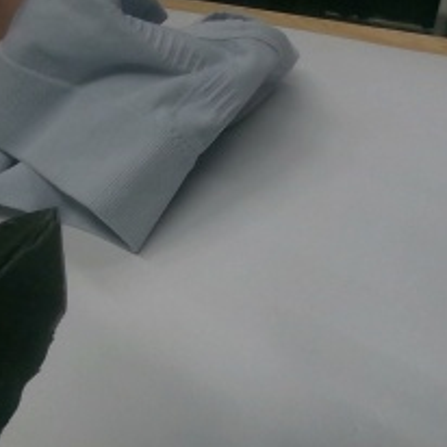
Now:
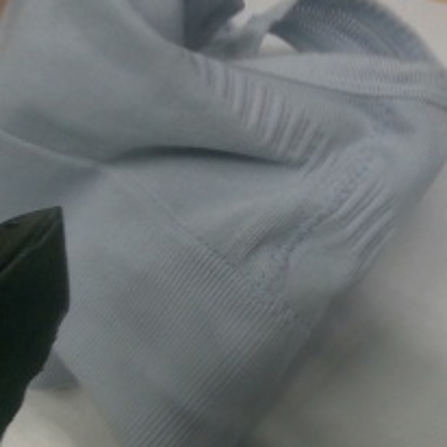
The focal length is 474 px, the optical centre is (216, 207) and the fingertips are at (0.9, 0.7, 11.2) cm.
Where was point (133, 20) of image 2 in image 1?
out of view
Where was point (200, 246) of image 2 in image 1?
[128, 105]
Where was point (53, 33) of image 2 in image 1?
[48, 3]
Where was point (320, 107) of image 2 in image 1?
[195, 42]
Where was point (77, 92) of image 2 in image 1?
[61, 34]
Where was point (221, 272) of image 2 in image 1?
[139, 115]
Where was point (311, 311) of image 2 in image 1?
[188, 134]
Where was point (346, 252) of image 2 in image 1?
[210, 110]
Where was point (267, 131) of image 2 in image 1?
[165, 51]
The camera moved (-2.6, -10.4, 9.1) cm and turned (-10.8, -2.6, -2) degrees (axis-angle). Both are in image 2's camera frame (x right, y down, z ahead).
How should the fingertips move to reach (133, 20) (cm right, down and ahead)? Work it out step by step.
In image 1: out of view, so can't triangulate
Estimated depth ≈ 12.1 cm
Right of the camera = (x − centre x) × depth ÷ focal length = (133 − 216) × 12.1 ÷ 474 = -2.1 cm
Down from the camera = (y − centre y) × depth ÷ focal length = (20 − 207) × 12.1 ÷ 474 = -4.8 cm
Offset = (right, down, depth) − fingertips = (-2.1, -4.8, 12.1) − (0.9, 0.7, 11.2) = (-3.0, -5.5, 0.9) cm
Between the fingers? no
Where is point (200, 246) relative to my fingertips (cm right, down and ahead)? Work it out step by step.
In image 1: (128, 105)
Lens distortion: small
With the camera's turn undone = (128, 105) rotated by (10.8, 2.6, 2) degrees = (151, 5)
Shift in y = 5 − 246 = -241 px
Pixels from centre = 5 − 207 = -202 px
Depth = (focal length × move down − pixels from centre × move ahead) ÷ shift = (474 × (-10.4) − (-202) × 9.1) ÷ (-241) = (-4929.6 − (-1838.2)) ÷ (-241) = -3091.4 ÷ (-241) = 12.8 cm
Right of the camera = (x − centre x) × depth ÷ focal length = (200 − 216) × 12.8 ÷ 474 = -0.4 cm
Down from the camera = (y − centre y) × depth ÷ focal length = (246 − 207) × 12.8 ÷ 474 = 1.1 cm
Offset = (right, down, depth) − fingertips = (-0.4, 1.1, 12.8) − (0.9, 0.7, 11.2) = (-1.3, 0.4, 1.6) cm
Between the fingers? maybe
